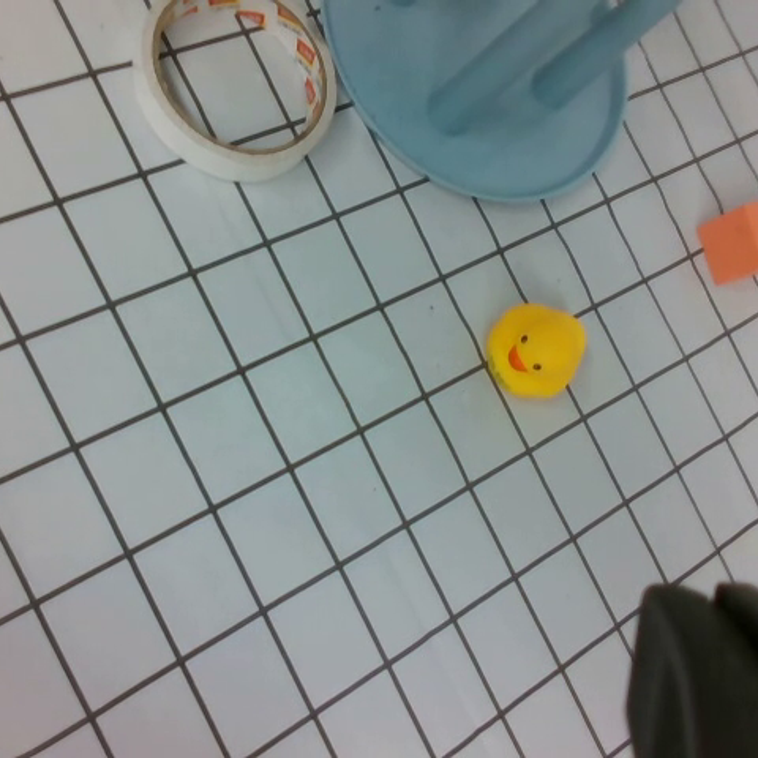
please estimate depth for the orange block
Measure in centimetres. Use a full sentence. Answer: The camera's distance to the orange block comes out to 52.6 centimeters.
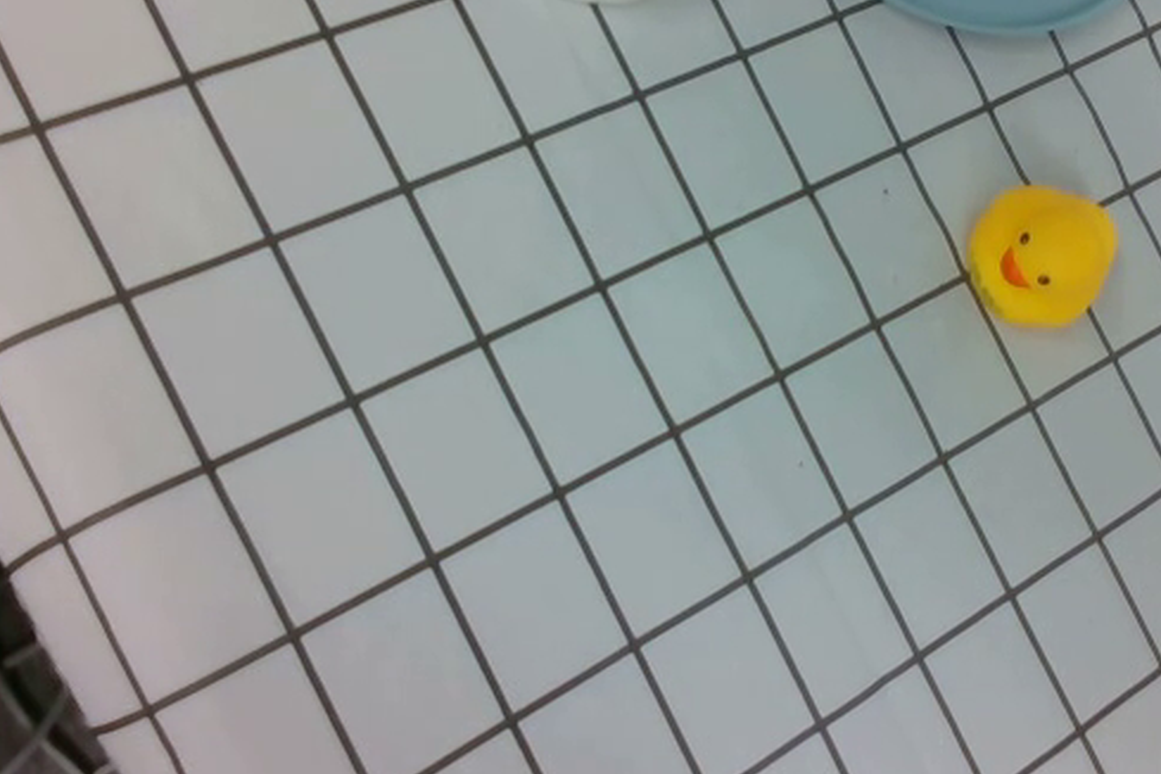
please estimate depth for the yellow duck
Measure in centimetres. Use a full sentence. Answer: The camera's distance to the yellow duck comes out to 44.8 centimeters.
